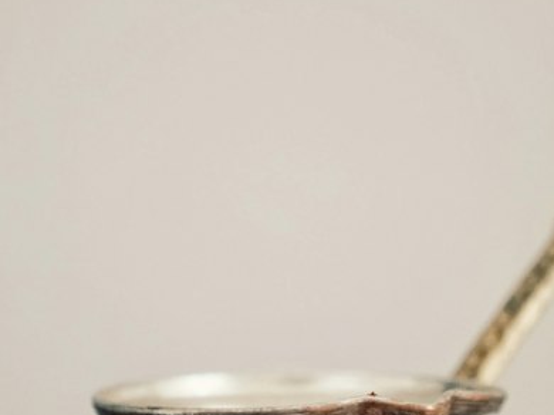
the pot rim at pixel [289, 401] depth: 51.3 centimetres.
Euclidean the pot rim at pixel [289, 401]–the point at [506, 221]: 43.1 centimetres.
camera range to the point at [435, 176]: 93.3 centimetres.
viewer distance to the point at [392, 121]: 93.2 centimetres.
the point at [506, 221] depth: 93.3 centimetres.
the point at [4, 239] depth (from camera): 92.9 centimetres.
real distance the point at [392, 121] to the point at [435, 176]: 2.6 centimetres.
